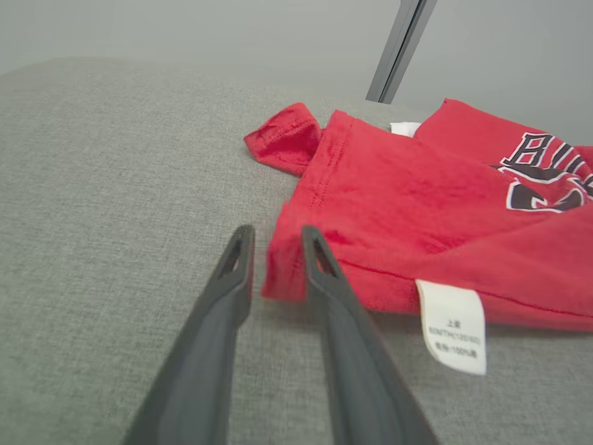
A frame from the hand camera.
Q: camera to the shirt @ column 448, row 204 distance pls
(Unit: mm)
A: 203 mm
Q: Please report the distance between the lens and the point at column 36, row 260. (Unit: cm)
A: 14.0 cm
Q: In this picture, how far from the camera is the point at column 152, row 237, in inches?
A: 6.3 in
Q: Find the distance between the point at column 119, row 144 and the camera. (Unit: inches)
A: 8.2 in
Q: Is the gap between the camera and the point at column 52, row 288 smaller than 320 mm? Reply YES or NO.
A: YES
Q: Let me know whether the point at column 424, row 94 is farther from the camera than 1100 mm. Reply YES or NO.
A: NO
